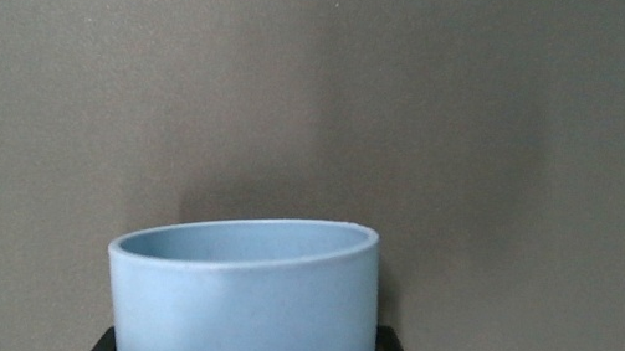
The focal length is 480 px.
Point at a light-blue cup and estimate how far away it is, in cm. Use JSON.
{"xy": [246, 319], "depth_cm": 10.8}
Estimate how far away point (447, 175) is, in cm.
18.5
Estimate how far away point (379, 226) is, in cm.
18.4
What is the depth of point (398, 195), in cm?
18.4
